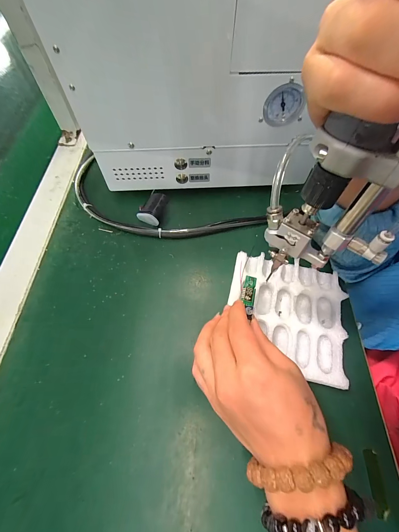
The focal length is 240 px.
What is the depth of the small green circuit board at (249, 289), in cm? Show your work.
Edges: (250, 276), (246, 307)
Physical span ~ 3.3 cm
Span in the image = sqrt((250 - 246)**2 + (307 - 276)**2) = 31 px
Depth = focal length * physical span / span in the image = 240 * 3.3 / 31 = 25.5 cm
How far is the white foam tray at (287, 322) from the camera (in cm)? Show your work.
Edges: (239, 252), (346, 390)
Physical span ~ 20.2 cm
Span in the image = sqrt((346 - 239)**2 + (390 - 252)**2) = 175 px
Depth = focal length * physical span / span in the image = 240 * 20.2 / 175 = 27.7 cm
